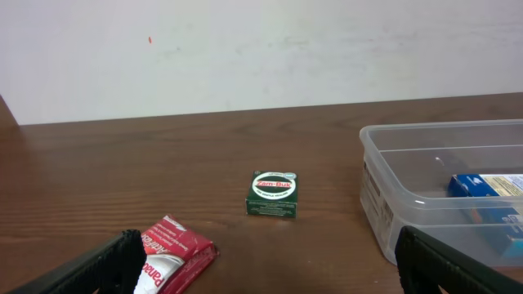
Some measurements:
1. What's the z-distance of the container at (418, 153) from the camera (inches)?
12.8 in or so.
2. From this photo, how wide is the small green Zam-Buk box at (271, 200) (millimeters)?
Somewhere near 59 mm.
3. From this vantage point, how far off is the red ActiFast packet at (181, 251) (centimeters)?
It's about 24.9 cm away.
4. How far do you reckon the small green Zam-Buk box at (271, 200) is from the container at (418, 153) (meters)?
I'd say 0.190 m.
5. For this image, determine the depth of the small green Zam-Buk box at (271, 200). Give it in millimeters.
Roughly 320 mm from the viewpoint.
